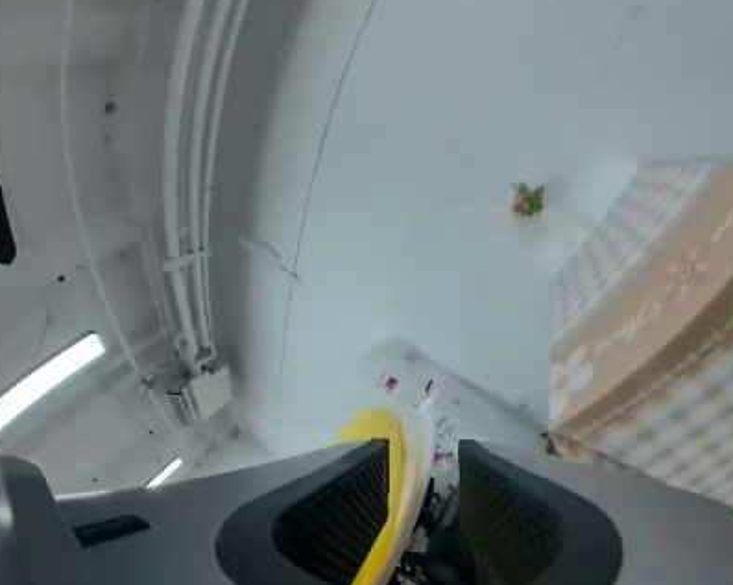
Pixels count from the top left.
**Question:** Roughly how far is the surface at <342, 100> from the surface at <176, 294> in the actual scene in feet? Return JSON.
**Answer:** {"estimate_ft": 5.4}

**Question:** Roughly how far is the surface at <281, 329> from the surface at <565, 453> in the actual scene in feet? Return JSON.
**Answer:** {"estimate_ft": 6.8}

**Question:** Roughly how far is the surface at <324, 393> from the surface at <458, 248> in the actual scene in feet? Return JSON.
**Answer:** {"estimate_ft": 6.1}

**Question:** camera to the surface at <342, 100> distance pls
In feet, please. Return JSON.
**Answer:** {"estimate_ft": 3.5}

